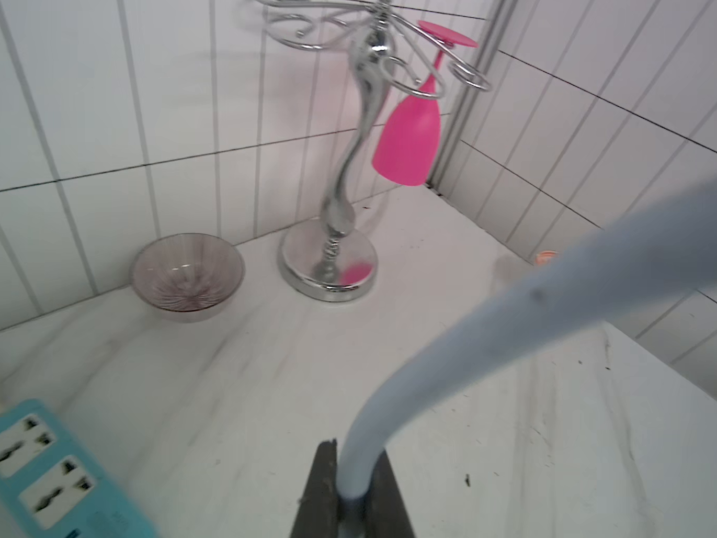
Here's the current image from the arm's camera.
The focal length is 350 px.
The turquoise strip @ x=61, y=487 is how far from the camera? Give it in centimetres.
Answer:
The turquoise strip @ x=61, y=487 sits about 24.4 cm away.
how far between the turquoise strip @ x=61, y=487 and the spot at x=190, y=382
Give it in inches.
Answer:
Approximately 4.7 in.
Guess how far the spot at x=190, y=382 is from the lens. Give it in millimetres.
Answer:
I'd estimate 348 mm.
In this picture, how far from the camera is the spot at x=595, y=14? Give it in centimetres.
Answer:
About 53.9 cm.
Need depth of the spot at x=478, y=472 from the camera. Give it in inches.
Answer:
Approximately 14.5 in.
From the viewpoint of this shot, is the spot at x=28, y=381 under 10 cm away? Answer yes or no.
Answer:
No.
